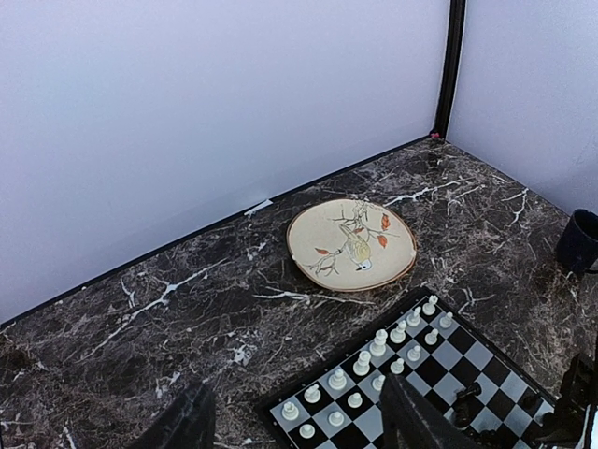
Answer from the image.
hmm, the small square black-and-silver checkered chessboard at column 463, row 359... left of my hand or right?
Right
What side-to-side motion aligns the claw with the round plate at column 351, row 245? A rough figure will do.
9 centimetres to the right
Given the gripper's current pointing direction, how far ahead of the fingertips is the round plate? A rough figure will do.
38 centimetres
Distance the end effector must still advance to come level with the small square black-and-silver checkered chessboard? A rough figure will do.
18 centimetres
